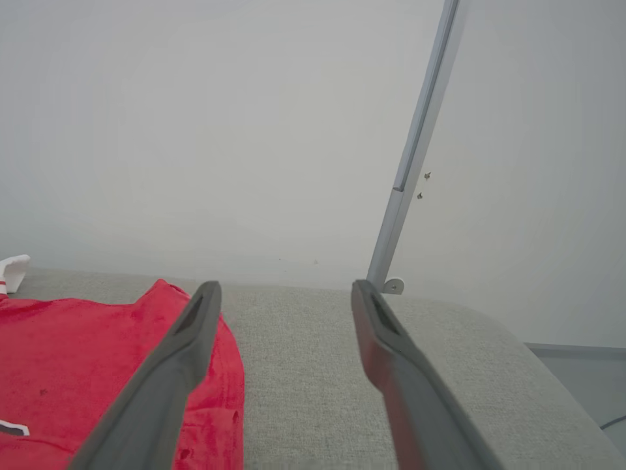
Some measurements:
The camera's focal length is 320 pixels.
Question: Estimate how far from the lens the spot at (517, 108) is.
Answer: approximately 57.5 cm

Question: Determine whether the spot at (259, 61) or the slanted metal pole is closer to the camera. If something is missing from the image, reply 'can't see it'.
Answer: the spot at (259, 61)

